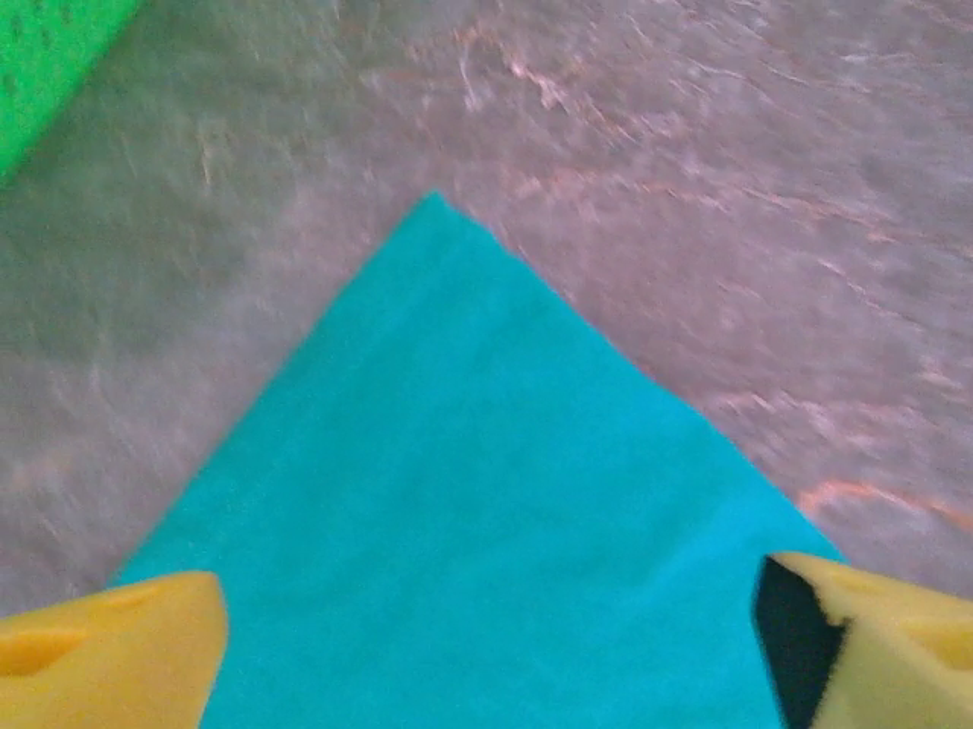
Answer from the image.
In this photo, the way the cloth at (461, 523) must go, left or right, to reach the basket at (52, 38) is left.
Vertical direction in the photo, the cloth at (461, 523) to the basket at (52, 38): up.
